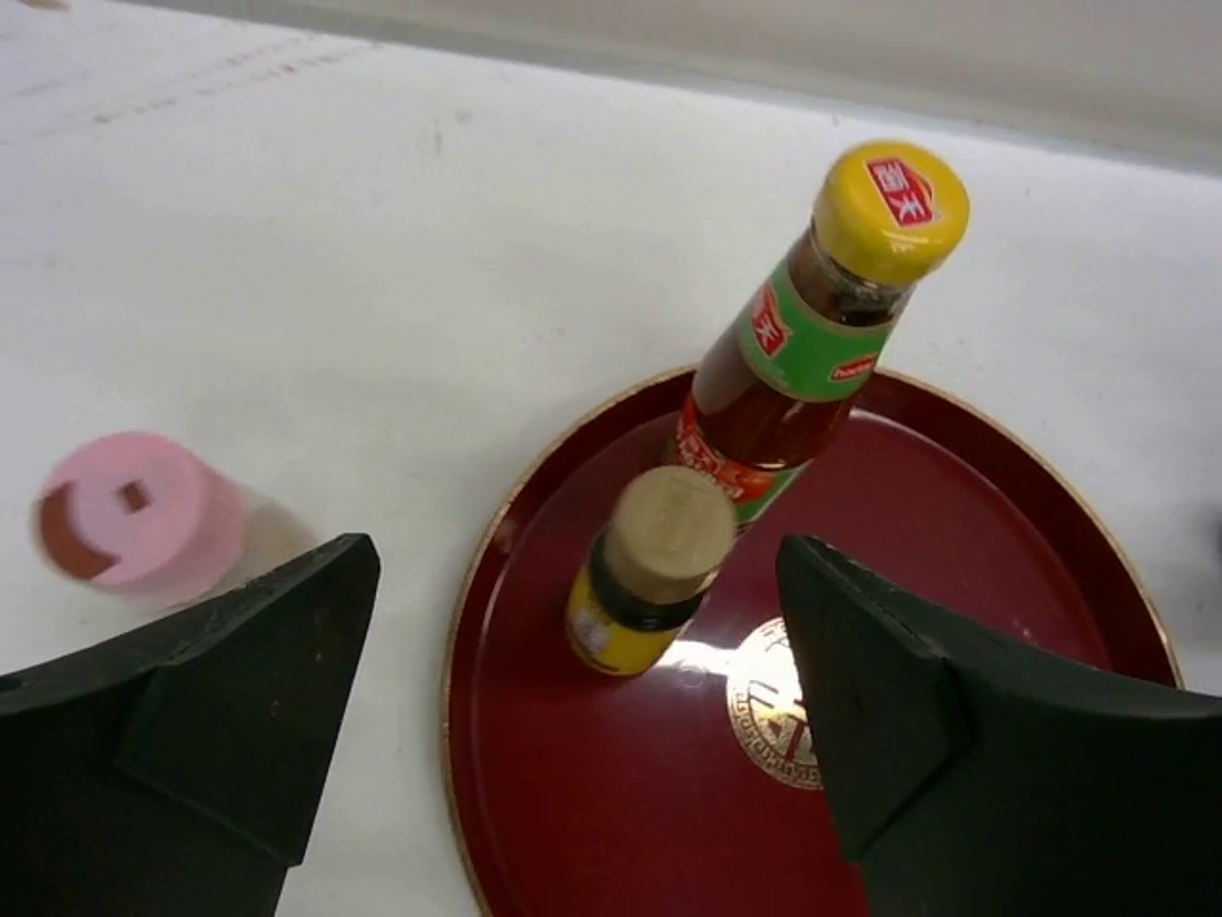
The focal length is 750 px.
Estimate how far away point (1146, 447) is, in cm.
37.3
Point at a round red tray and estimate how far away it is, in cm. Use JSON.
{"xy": [659, 793], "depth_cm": 29.3}
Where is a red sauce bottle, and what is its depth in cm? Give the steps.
Position in the image: (778, 381)
Opposite edges: (760, 288), (874, 365)
Apparent span = √((874 - 760)² + (365 - 288)²) = 138 px
Real span ≈ 3.8 cm
Depth = focal length × real span / apparent span = 750 × 3.8 / 138 = 20.7 cm
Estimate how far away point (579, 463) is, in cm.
33.5
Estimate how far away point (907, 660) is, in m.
0.086
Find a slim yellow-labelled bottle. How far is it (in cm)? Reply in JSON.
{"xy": [652, 568], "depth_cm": 17.0}
